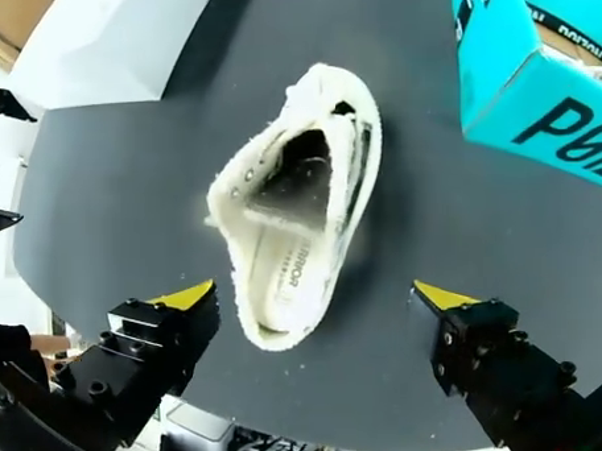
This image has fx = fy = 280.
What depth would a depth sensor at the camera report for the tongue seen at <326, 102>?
7.8 inches.
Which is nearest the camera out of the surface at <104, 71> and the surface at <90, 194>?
The surface at <104, 71>.
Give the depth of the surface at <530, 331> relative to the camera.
8.7 inches.
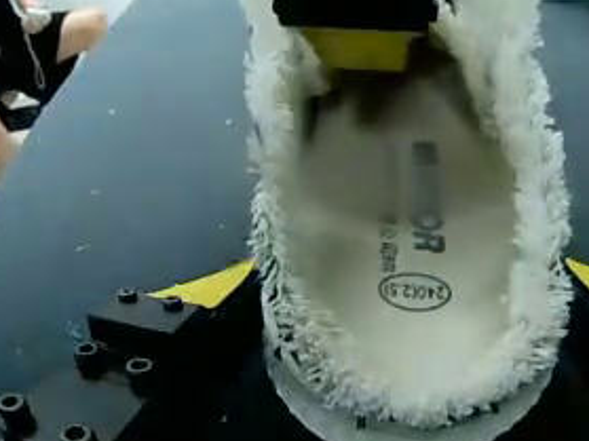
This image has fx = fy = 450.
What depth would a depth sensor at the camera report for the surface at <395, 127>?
5.3 inches.
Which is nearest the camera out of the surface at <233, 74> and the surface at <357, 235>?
The surface at <357, 235>.
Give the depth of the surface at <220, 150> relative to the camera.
7.7 inches.
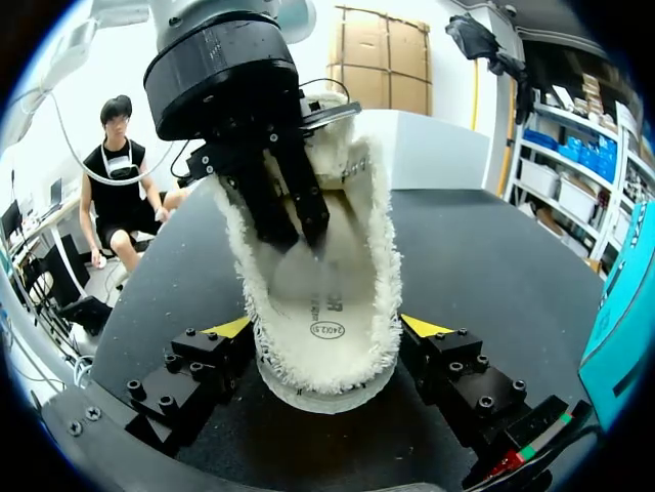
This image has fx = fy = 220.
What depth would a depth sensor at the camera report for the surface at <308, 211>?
5.6 inches.
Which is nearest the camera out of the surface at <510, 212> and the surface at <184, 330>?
The surface at <184, 330>.
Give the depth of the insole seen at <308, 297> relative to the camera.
4.8 inches.
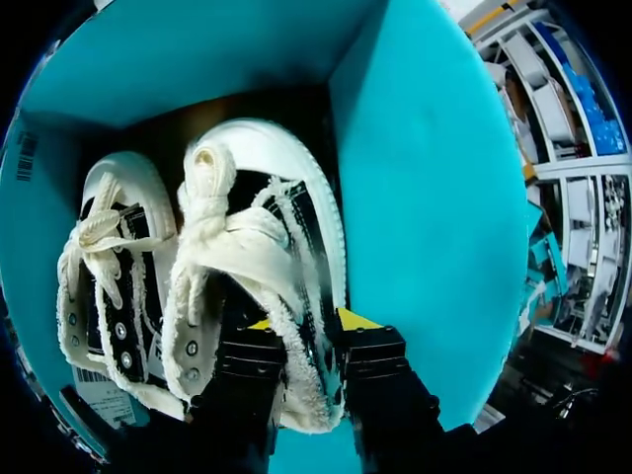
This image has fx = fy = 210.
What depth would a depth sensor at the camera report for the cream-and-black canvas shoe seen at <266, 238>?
3.7 inches.
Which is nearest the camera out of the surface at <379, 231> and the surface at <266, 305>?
The surface at <266, 305>.
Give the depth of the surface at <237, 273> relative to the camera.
3.3 inches.
